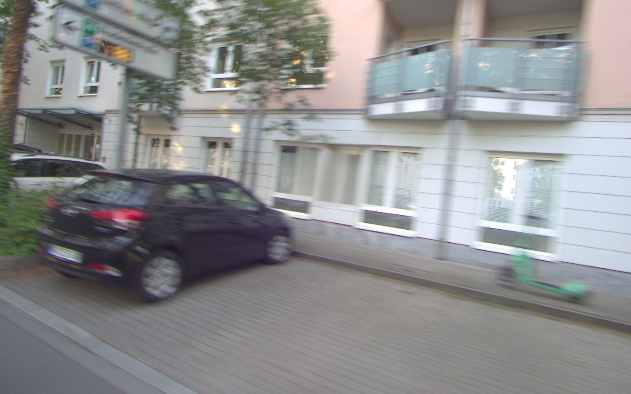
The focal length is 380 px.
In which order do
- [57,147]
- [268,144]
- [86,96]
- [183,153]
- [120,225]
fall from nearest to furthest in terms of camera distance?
[120,225], [268,144], [183,153], [86,96], [57,147]

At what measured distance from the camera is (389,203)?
9084mm

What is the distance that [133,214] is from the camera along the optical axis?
4.06 metres

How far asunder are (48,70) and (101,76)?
14.8ft

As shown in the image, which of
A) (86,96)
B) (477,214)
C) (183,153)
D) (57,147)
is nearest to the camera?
(477,214)

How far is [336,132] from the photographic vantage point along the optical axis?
9.70m

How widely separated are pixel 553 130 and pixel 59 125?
69.4 feet

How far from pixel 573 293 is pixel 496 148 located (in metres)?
3.29

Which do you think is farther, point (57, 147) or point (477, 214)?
point (57, 147)

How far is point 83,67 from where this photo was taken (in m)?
16.3

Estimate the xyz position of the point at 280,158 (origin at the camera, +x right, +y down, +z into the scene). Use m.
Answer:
(-1.00, -1.08, 10.88)

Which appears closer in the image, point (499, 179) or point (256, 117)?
point (499, 179)

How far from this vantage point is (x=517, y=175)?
25.5 feet

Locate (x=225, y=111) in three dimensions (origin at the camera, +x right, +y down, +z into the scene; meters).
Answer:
(-2.75, -2.52, 11.67)

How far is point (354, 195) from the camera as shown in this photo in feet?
30.7

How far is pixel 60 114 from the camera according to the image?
1657 centimetres

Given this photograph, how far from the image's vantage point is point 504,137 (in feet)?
25.3

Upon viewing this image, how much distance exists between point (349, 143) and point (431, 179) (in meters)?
2.25

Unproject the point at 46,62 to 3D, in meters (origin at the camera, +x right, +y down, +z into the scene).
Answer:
(-12.62, -6.09, 17.80)

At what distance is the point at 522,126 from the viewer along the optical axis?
7558mm

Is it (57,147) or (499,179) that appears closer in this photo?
(499,179)

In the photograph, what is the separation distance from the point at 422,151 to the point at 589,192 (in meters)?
3.27

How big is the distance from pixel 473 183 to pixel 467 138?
0.93 meters
